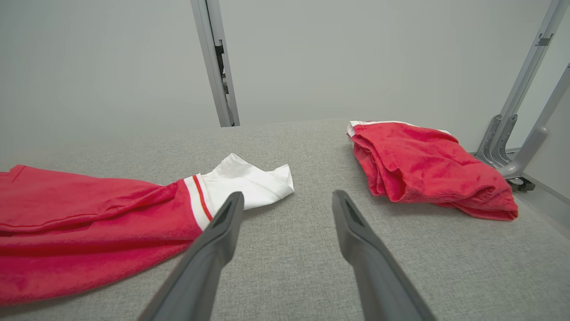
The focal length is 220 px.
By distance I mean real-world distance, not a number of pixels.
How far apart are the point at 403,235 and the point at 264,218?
0.135 m

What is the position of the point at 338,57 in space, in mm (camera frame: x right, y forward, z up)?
(161, 660, 363)

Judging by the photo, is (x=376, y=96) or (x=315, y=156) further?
(x=376, y=96)

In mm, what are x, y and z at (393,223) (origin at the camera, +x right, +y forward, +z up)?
(109, 219, -45)

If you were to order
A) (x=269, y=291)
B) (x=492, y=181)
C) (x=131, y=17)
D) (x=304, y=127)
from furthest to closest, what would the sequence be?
1. (x=131, y=17)
2. (x=304, y=127)
3. (x=492, y=181)
4. (x=269, y=291)

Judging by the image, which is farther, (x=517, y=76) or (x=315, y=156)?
(x=517, y=76)

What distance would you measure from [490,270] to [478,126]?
0.898 m

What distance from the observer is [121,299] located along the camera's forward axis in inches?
6.53

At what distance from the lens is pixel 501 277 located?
0.571 ft

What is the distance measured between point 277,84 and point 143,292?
25.85 inches

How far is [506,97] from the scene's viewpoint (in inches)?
29.78

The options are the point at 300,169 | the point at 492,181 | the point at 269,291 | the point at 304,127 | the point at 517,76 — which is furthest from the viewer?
the point at 517,76

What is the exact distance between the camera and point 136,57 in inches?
23.92

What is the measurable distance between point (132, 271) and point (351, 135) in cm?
29.0

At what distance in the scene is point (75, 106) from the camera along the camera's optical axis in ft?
2.175

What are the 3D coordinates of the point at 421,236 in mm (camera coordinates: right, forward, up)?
(130, 207, -55)

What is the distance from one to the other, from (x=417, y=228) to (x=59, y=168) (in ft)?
1.616

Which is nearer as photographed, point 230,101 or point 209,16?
point 209,16

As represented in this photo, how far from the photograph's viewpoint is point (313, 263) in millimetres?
186

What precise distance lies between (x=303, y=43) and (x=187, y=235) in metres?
0.641

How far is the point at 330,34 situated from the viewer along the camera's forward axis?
2.049ft

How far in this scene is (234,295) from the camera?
0.167 meters

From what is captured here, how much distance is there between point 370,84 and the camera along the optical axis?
713 mm
